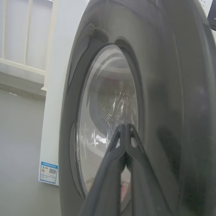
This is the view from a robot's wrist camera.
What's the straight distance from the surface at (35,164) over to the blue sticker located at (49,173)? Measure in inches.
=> 6.5 inches
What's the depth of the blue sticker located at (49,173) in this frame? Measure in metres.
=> 0.612 metres
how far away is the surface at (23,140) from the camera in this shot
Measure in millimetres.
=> 863 millimetres
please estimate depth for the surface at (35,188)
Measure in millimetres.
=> 630 millimetres
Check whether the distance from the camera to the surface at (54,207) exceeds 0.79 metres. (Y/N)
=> N
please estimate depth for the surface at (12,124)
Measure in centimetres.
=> 96.1 centimetres
